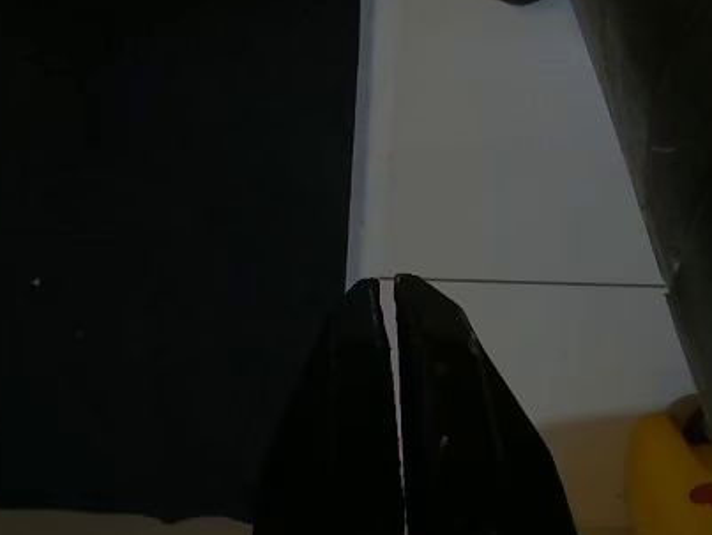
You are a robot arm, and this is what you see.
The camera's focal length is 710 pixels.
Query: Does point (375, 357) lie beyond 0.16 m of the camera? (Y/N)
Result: N
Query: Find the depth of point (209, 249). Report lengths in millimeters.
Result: Close to 397 mm.
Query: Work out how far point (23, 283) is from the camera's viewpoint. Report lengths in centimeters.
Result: It's about 39.5 cm away.
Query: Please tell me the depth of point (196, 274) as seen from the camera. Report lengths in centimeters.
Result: 40.1 cm, roughly.
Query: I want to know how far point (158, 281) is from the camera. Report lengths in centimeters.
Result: Maybe 40.0 cm.
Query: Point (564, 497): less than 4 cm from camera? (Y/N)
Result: N
